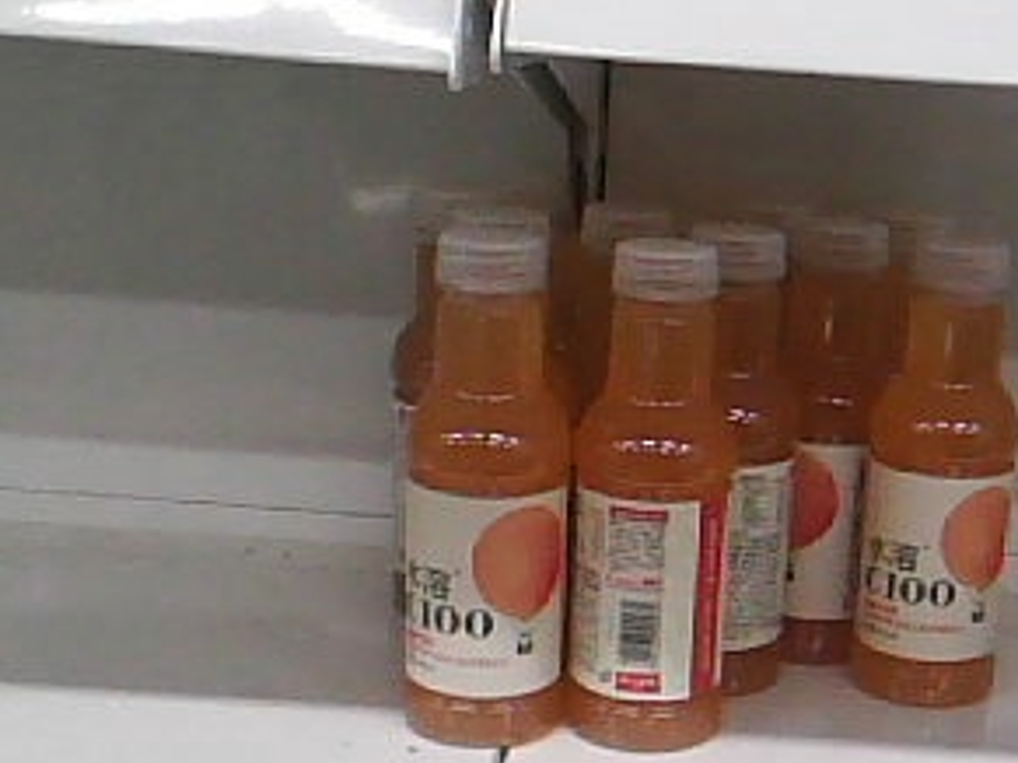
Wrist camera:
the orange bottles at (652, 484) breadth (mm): 57
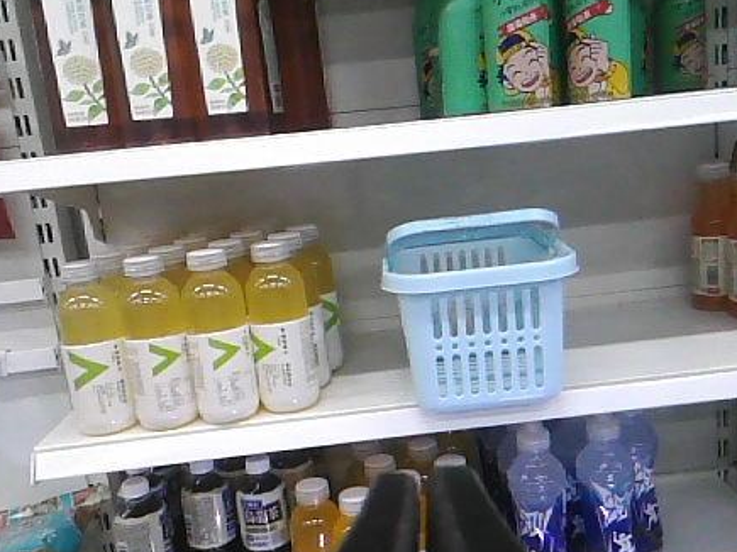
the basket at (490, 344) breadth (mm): 159
